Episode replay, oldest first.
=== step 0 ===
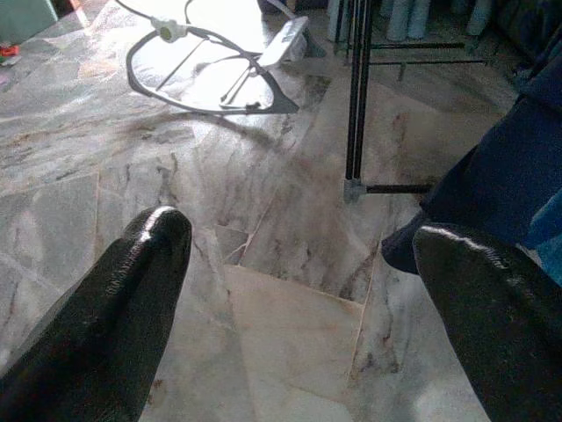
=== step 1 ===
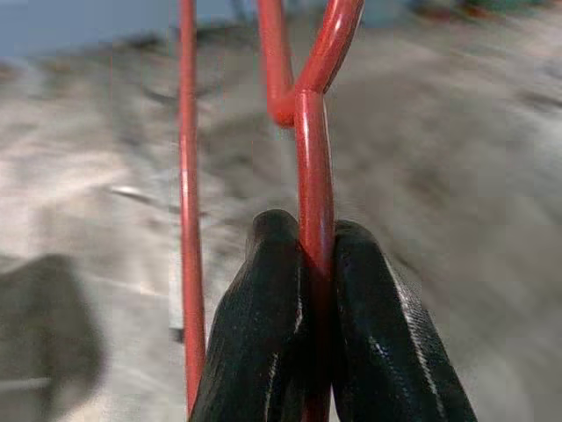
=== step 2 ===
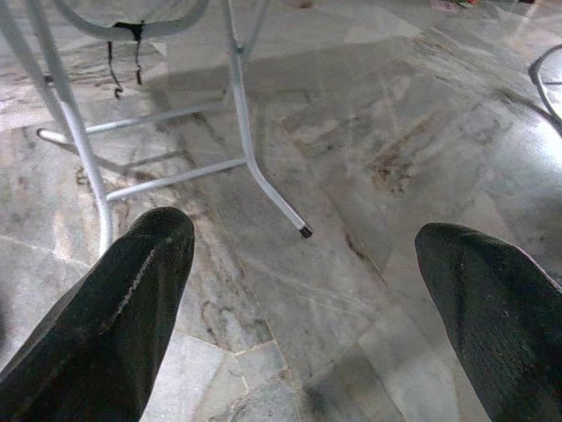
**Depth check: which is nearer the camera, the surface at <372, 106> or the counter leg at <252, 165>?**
The counter leg at <252, 165>.

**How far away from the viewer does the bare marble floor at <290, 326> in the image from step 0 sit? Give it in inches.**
27.5 inches.

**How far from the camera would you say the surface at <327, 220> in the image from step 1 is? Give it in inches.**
2.9 inches.

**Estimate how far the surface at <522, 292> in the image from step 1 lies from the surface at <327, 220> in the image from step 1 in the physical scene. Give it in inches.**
38.5 inches.

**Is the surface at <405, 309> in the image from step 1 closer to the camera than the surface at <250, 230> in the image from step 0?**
Yes.

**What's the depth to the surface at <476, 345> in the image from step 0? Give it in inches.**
3.0 inches.

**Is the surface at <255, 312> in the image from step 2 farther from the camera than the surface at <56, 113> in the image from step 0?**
No.

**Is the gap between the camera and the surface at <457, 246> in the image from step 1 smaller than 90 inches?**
Yes.

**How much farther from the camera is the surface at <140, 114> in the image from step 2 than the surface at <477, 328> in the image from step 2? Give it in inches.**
38.8 inches.

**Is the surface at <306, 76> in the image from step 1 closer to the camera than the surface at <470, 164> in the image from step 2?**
Yes.

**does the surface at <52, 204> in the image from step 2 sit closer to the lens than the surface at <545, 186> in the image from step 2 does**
Yes.

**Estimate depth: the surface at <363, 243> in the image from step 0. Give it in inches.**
31.9 inches.

